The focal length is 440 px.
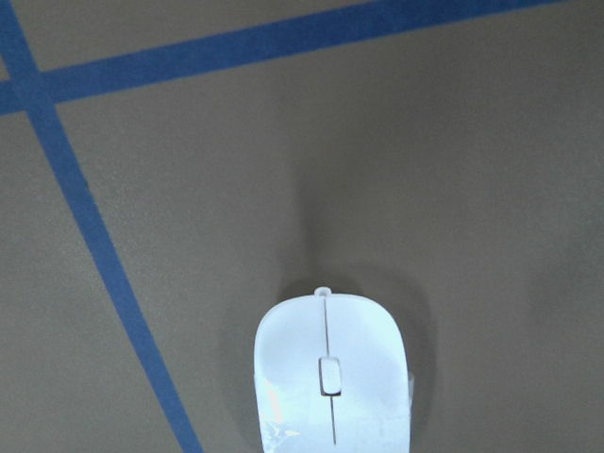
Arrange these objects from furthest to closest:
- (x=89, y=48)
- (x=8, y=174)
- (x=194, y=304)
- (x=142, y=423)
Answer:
(x=142, y=423) → (x=194, y=304) → (x=8, y=174) → (x=89, y=48)

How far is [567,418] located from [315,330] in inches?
5.51

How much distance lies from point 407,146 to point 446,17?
41 millimetres

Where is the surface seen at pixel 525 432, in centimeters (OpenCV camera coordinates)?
(10.8, 9.9, 21.2)

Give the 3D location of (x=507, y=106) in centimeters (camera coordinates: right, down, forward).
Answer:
(6.8, -4.1, 14.5)

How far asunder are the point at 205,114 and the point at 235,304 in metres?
0.08

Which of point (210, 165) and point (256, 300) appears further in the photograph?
point (256, 300)

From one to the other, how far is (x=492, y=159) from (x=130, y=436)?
212mm

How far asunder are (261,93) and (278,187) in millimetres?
34

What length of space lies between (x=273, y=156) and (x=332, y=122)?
24mm

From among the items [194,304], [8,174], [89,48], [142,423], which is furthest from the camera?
[142,423]

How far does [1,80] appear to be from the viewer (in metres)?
0.14

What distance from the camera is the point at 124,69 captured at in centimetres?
14.2

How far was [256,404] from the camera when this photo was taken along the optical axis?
211 mm

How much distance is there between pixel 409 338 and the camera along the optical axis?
19.0 cm

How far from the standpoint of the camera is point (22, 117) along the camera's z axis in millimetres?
150

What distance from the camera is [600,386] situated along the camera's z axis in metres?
0.20

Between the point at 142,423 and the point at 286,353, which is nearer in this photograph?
the point at 286,353

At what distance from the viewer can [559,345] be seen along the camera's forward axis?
0.620 feet

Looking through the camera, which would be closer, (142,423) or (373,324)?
(373,324)

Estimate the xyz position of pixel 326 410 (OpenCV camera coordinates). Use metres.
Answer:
(0.009, 0.069, 0.165)

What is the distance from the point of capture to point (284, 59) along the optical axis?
0.461ft

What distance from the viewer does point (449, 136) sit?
5.92 inches
